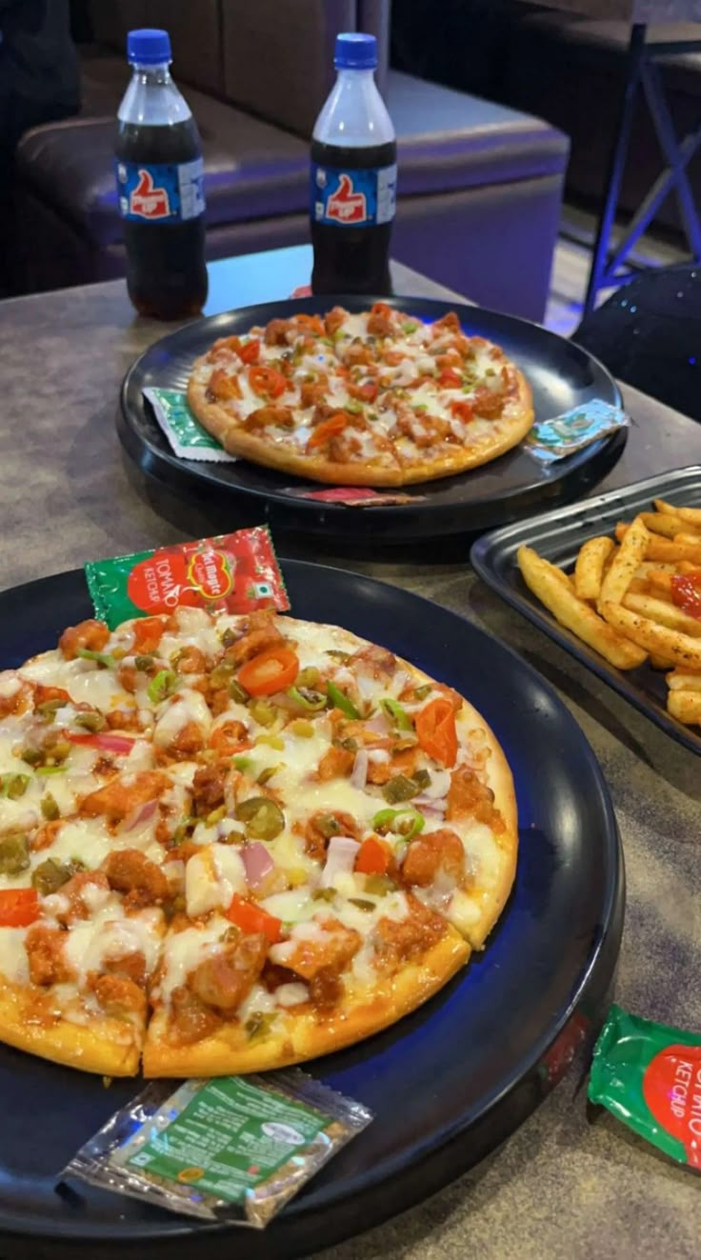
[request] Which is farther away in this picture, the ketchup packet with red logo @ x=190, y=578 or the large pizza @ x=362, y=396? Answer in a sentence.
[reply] When the ketchup packet with red logo @ x=190, y=578 and the large pizza @ x=362, y=396 are compared by camera distance, the farther is the large pizza.
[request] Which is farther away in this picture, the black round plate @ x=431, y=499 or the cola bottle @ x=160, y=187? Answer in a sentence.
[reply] When the black round plate @ x=431, y=499 and the cola bottle @ x=160, y=187 are compared by camera distance, the farther is the cola bottle.
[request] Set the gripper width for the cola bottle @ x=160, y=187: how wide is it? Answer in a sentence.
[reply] In reality, the cola bottle @ x=160, y=187 is 0.054 metres wide.
